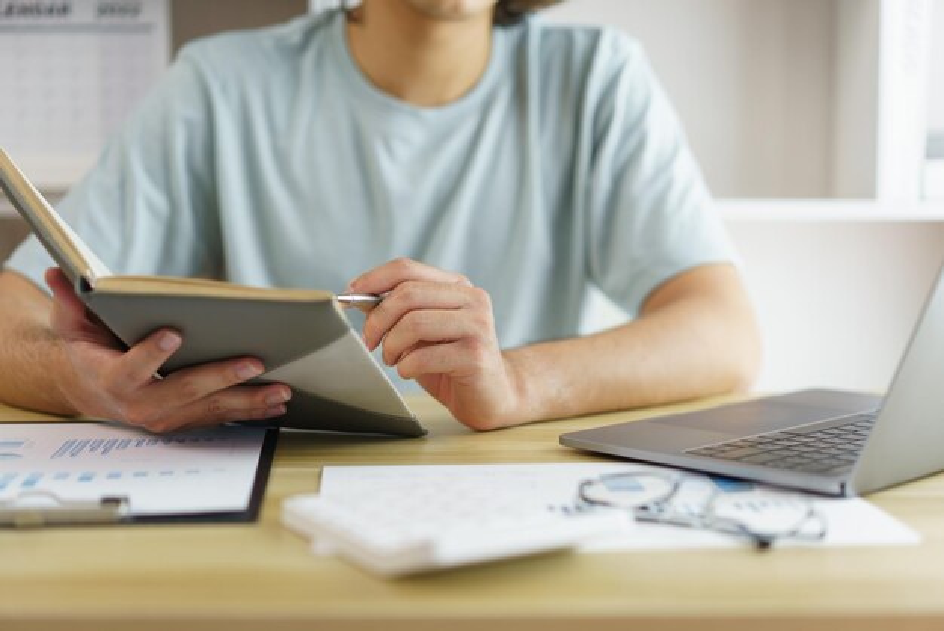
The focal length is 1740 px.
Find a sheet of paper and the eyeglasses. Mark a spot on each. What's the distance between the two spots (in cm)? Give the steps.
Sheet of paper: pixel (566, 495), depth ~ 91.5 cm
Eyeglasses: pixel (708, 504), depth ~ 89.6 cm
Offset across the image ~ 7.2 cm
Depth offset = 91.5 - 89.6 = 1.9 cm
Total distance = sqrt(offset across the image**2 + depth offset**2) = sqrt(7.2**2 + 1.9**2) = 7.4 cm
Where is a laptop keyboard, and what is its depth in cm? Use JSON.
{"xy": [799, 447], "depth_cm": 101.2}
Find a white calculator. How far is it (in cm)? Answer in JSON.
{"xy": [436, 530], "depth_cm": 79.4}
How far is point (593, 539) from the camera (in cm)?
82.2
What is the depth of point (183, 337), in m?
0.983
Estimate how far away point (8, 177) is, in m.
1.001
